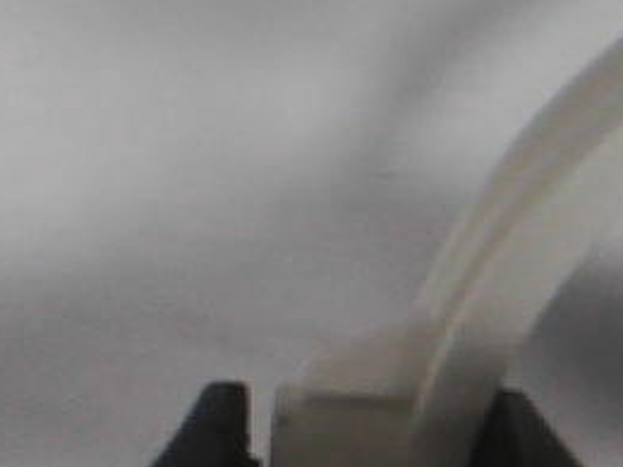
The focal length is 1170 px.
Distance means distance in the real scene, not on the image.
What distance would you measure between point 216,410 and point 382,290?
1.90 inches

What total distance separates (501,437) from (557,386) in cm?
5.6

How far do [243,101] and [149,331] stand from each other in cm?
3.4

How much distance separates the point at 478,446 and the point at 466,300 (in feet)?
0.050

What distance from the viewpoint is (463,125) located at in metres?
0.156

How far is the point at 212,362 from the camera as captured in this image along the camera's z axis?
0.532 feet

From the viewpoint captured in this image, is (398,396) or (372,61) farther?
(372,61)

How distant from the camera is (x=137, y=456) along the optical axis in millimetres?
165

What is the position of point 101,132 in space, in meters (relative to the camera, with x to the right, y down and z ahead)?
(-0.027, -0.013, 0.153)

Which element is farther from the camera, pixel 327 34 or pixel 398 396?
pixel 327 34

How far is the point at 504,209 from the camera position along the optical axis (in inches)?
4.47

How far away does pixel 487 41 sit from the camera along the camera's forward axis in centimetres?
15.4

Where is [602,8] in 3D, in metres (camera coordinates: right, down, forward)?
(0.039, -0.030, 0.154)

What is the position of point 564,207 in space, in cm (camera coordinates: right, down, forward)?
(2.3, -0.2, 10.8)

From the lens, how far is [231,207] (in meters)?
0.157

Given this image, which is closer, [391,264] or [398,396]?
[398,396]

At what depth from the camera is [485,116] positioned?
15.6cm

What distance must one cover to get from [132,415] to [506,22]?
0.073m

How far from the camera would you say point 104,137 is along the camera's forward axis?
153mm

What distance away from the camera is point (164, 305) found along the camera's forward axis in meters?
0.159
